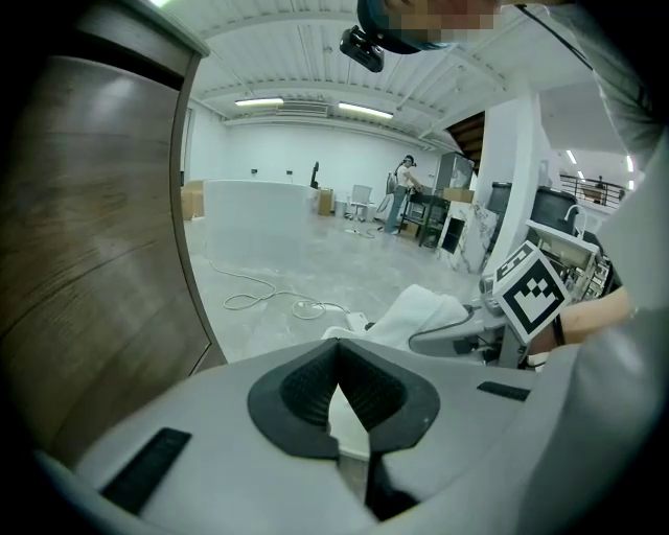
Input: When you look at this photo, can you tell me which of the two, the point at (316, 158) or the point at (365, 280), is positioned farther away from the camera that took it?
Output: The point at (316, 158).
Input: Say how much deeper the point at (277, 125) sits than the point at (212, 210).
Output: Around 281 centimeters.
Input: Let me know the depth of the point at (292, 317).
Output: Around 65 centimeters.
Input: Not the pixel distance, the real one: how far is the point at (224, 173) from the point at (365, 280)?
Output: Around 529 centimeters.
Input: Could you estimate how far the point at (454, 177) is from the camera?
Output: Around 287 centimeters.
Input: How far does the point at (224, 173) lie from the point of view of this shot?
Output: Around 383 centimeters.
